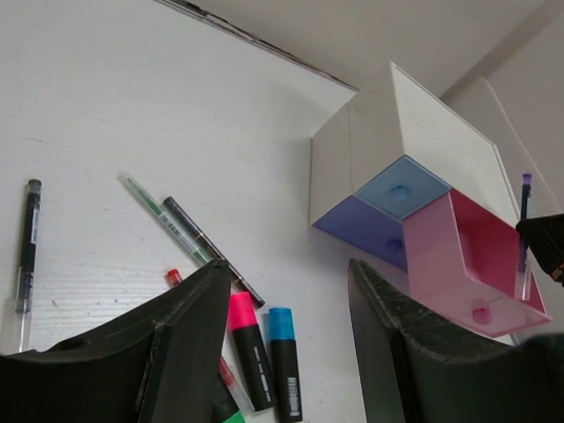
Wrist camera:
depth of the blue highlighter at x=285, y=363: 378 millimetres
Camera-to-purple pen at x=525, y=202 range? 429 millimetres
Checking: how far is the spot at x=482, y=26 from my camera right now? 772 millimetres
